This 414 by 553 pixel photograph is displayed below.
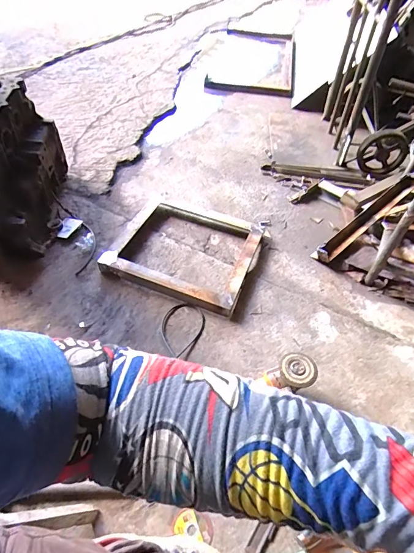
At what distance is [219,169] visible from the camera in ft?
4.81

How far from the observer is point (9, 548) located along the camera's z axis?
1.153ft

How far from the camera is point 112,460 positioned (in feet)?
0.67

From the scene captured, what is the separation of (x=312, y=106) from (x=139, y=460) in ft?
6.64

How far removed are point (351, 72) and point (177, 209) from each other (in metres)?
0.94

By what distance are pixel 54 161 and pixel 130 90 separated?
0.87 m

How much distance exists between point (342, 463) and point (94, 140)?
1.61 meters

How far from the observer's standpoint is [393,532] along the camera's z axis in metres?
0.15

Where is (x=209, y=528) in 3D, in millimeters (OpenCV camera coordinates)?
(4, 465, 671)

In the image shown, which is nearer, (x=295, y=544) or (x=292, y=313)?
(x=295, y=544)

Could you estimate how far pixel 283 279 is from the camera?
1105 millimetres

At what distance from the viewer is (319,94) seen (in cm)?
183.8

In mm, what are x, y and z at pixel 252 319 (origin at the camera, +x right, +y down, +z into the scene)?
(122, 116, 985)

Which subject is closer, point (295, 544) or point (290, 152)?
point (295, 544)

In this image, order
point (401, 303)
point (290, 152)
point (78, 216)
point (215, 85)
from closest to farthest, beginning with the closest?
point (401, 303), point (78, 216), point (290, 152), point (215, 85)

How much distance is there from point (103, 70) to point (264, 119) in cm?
94.7

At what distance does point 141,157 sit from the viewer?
1.49 meters

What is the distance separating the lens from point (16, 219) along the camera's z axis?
99.7 cm

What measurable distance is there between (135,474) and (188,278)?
861 mm

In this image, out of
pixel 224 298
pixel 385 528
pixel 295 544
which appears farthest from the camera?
pixel 224 298

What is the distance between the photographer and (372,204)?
120.8 cm

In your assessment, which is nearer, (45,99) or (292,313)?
(292,313)

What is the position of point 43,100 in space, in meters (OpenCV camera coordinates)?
(-0.808, -0.866, 1.791)
